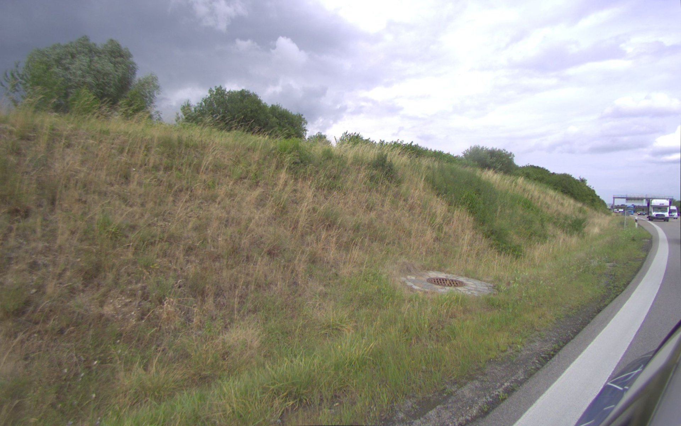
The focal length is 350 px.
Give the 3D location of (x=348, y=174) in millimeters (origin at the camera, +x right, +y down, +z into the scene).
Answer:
(444, -1129, 12164)

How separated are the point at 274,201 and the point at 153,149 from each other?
3002 mm

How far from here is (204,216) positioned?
6.86 metres

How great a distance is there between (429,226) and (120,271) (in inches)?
348

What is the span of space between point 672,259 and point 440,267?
7703 millimetres

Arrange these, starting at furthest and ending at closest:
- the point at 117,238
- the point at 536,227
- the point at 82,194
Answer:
1. the point at 536,227
2. the point at 82,194
3. the point at 117,238

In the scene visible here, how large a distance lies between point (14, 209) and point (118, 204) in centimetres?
135

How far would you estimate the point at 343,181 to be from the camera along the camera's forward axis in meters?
11.4

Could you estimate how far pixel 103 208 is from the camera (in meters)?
5.70

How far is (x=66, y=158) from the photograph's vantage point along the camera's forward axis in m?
6.40

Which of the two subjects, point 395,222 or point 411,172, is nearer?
point 395,222

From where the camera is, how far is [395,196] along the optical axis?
12.7 m

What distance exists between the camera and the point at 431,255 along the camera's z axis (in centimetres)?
964

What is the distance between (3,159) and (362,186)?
8.52 metres

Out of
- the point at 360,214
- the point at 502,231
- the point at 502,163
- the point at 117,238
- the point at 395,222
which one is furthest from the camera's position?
the point at 502,163

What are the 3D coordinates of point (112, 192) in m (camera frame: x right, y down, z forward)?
(-4.03, -0.28, 6.36)

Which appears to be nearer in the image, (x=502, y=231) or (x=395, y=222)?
(x=395, y=222)

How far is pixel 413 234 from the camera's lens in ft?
32.6

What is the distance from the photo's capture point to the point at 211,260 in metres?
5.95

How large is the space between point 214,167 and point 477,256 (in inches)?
320

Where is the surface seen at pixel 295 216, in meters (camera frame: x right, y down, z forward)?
(-0.90, 0.16, 7.89)

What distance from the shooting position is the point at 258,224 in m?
7.48

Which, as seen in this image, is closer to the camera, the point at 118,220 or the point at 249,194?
the point at 118,220
